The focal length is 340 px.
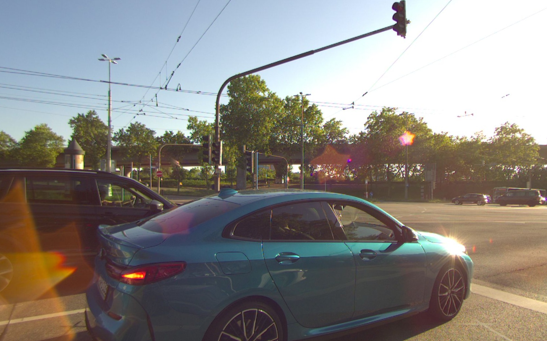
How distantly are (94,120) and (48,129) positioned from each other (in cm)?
1400

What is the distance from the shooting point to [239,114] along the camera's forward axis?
4702cm

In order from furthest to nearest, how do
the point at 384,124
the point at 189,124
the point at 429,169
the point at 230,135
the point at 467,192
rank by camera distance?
the point at 467,192 → the point at 384,124 → the point at 429,169 → the point at 189,124 → the point at 230,135

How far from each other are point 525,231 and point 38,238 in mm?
13828

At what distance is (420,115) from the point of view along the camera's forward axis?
80010 millimetres

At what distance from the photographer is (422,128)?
2679 inches

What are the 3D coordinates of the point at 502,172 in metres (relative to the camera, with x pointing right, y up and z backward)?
(51.61, -0.60, -77.09)

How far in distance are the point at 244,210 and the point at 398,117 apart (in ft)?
240

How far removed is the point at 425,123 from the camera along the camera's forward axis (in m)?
79.4

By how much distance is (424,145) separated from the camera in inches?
2618

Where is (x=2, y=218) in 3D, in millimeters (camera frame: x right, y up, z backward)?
(-3345, -574, -4160)

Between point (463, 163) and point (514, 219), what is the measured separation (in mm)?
55427

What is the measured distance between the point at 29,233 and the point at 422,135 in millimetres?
73527

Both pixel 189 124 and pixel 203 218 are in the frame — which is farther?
pixel 189 124

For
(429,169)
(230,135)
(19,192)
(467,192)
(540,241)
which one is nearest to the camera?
(19,192)

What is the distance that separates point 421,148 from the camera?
65.6 meters

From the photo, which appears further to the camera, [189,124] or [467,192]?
[467,192]

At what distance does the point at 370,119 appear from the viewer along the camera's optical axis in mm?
74723

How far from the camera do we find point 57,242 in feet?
14.7

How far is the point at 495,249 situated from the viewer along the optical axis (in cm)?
824

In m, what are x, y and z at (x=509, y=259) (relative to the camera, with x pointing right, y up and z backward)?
(5.03, -1.83, -7.22)

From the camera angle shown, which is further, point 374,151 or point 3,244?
point 374,151

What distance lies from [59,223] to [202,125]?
163 feet
